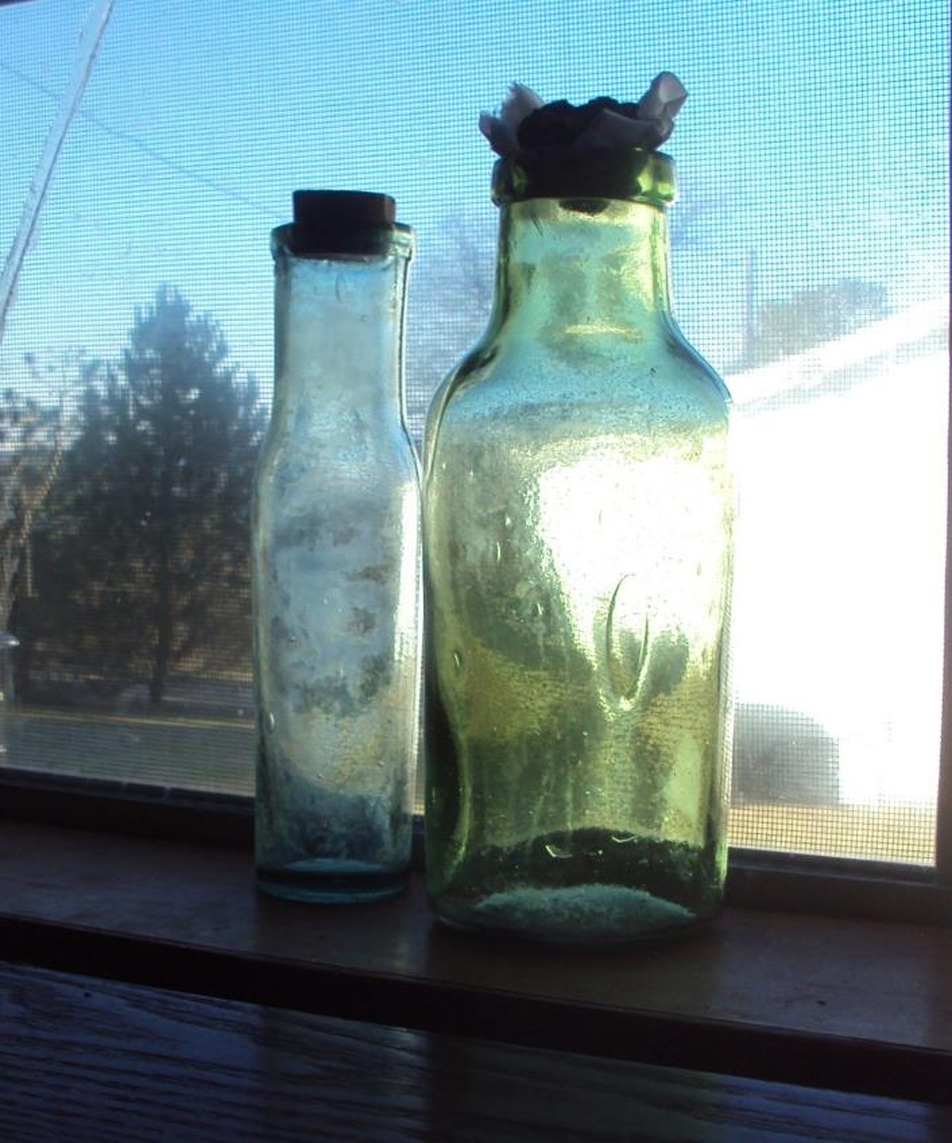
If you measured the green glass bottle seen at (x=580, y=580) with a tape, what would you get along its longest side? In centimeters, please.
Answer:
~16 cm
Planning a pinch grasp: is the green glass bottle seen at (x=580, y=580) narrower than the 10 cm finger gap?
Answer:
yes
At what distance from the camera does the green glass bottle seen at (x=580, y=580) appear? In centimeters, please.
Answer:
~43 cm
